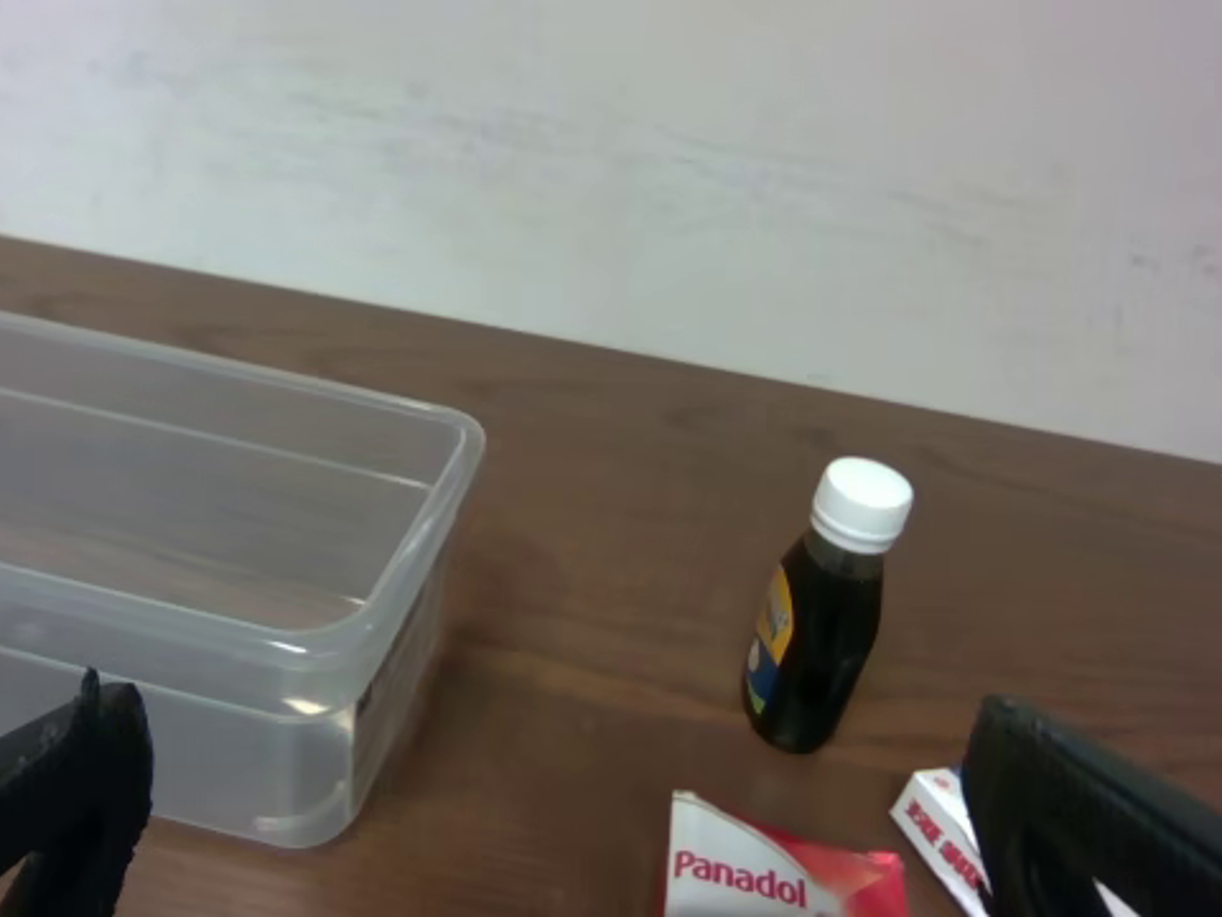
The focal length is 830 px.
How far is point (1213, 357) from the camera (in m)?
0.549
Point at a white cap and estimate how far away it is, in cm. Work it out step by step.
Pixel: (864, 495)
Endpoints: (817, 490), (904, 519)
Size in the image = √((904 − 817)² + (519 − 490)²) = 92 px
True size ≈ 2.9 cm
Depth = focal length × true size ÷ size in the image = 830 × 2.9 ÷ 92 = 26.2 cm
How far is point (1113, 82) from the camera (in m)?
0.482
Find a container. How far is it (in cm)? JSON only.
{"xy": [57, 497], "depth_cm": 35.1}
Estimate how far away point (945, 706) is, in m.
0.351
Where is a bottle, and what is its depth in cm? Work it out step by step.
Pixel: (821, 615)
Endpoints: (773, 585), (876, 622)
Size in the image = √((876 − 773)² + (622 − 585)²) = 109 px
True size ≈ 3.7 cm
Depth = focal length × true size ÷ size in the image = 830 × 3.7 ÷ 109 = 28.2 cm
